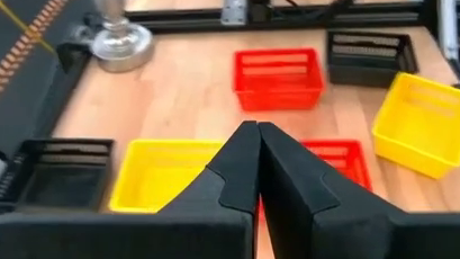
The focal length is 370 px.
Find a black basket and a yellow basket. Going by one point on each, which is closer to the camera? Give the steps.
Black basket: pixel (369, 56), depth ≈ 70.6 cm
Yellow basket: pixel (424, 119), depth ≈ 59.0 cm
Depths: 59.0 < 70.6
Closer: yellow basket
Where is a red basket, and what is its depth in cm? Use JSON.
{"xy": [279, 80], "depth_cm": 68.1}
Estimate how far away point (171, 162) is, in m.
0.55
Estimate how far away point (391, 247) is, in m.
0.04
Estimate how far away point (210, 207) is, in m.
0.06
